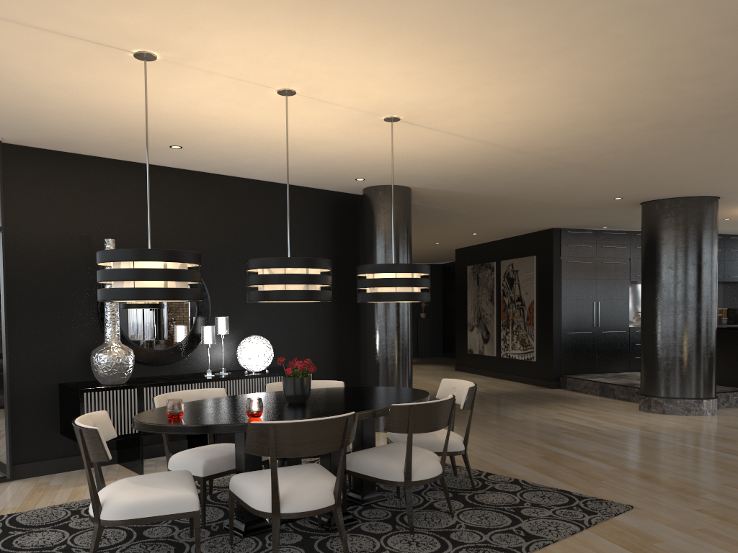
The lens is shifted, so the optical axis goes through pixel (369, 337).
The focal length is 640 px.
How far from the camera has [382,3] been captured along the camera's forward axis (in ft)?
9.40

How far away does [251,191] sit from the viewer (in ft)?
21.6

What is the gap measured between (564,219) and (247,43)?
24.6 ft

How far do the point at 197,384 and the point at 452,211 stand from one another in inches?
187

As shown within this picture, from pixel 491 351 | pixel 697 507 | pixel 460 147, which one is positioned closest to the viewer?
pixel 697 507

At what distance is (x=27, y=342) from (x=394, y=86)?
3.63 meters

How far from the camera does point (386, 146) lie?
535 cm

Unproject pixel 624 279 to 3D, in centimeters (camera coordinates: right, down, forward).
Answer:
(450, -103, 1120)

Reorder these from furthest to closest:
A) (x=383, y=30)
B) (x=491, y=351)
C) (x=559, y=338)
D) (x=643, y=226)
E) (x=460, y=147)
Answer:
1. (x=491, y=351)
2. (x=559, y=338)
3. (x=643, y=226)
4. (x=460, y=147)
5. (x=383, y=30)

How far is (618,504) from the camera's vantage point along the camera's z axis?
4346mm

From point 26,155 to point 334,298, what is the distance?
337 cm

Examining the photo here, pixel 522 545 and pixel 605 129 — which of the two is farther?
pixel 605 129

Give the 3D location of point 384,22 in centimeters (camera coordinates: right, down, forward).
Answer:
(7, -151, 306)

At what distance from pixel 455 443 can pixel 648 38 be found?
9.19 feet

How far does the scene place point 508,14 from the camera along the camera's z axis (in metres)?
2.98

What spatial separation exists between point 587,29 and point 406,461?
251cm

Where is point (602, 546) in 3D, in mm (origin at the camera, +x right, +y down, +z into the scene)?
(1332, 1190, 3623)

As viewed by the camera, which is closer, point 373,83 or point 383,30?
point 383,30

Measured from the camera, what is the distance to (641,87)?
157 inches

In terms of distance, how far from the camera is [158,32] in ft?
10.3

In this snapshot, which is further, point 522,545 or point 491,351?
point 491,351

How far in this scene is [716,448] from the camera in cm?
610

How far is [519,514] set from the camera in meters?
4.15
